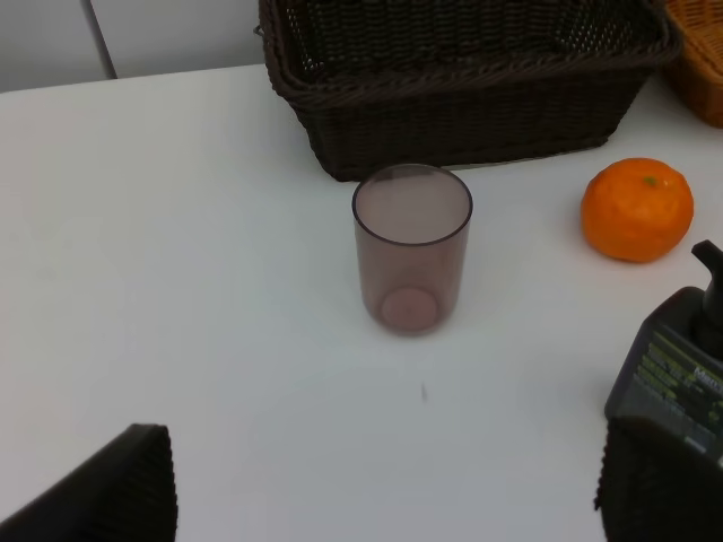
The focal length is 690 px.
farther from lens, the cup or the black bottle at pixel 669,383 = cup
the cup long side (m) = 0.109
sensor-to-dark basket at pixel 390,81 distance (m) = 0.466
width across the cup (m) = 0.063
